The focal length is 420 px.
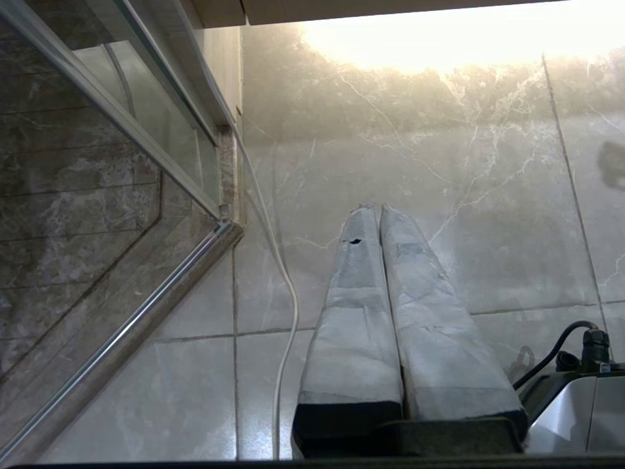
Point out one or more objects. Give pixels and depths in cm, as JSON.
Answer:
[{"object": "floor", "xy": [482, 215], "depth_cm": 68.4}]

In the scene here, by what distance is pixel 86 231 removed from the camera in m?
0.679

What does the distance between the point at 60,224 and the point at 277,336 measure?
386 mm

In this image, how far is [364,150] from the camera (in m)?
0.732

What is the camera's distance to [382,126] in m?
0.742

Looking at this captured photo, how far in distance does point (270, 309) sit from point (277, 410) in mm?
149

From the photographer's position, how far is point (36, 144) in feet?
2.400

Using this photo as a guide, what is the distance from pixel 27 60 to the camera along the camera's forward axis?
2.372 feet

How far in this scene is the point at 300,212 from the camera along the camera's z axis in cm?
70.9

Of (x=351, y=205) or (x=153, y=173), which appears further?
(x=153, y=173)

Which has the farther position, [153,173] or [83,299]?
[153,173]

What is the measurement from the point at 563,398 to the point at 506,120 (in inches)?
20.15

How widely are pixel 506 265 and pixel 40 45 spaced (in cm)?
63.9

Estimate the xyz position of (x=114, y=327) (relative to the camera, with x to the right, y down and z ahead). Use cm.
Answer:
(-28.6, 13.4, 61.6)

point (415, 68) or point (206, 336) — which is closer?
point (206, 336)

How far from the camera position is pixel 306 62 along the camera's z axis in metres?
0.790

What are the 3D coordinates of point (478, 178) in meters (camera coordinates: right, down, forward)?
(0.281, -0.096, 0.703)

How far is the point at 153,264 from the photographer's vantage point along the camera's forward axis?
25.54 inches
